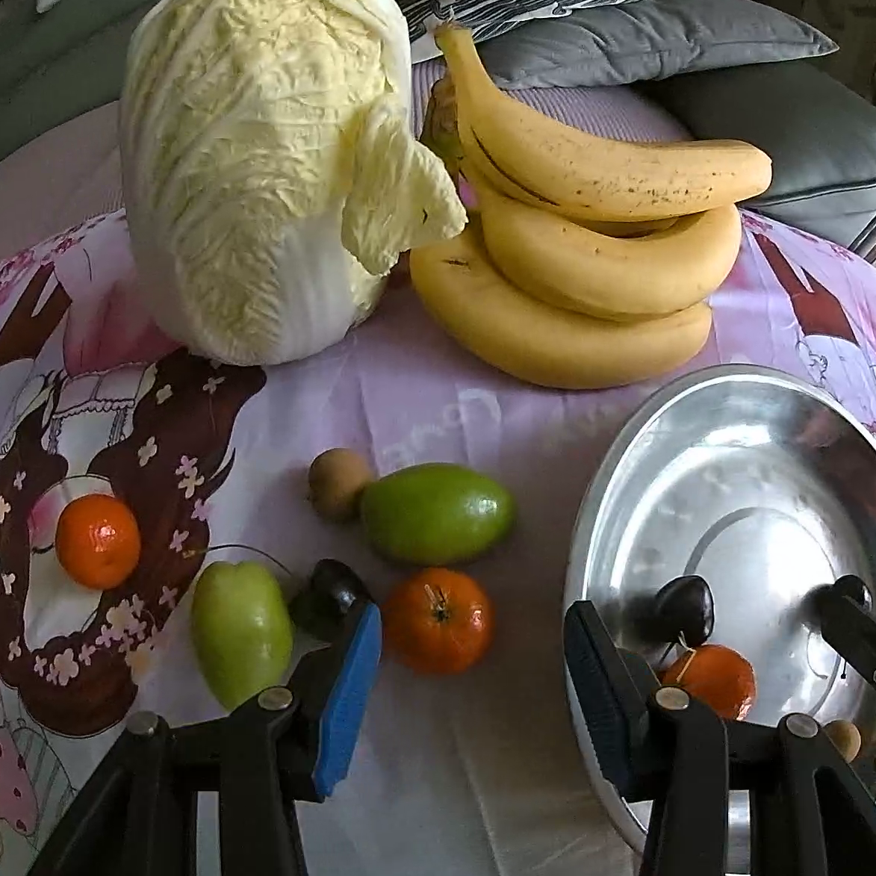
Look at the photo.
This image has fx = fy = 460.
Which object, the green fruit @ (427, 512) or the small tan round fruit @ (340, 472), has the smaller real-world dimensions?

small tan round fruit

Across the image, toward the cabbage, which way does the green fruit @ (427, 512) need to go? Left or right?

left

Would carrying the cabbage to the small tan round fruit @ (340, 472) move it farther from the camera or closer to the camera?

farther

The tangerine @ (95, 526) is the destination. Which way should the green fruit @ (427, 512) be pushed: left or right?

left

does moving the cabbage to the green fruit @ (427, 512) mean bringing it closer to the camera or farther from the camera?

farther

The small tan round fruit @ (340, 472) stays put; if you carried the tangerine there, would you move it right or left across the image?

right

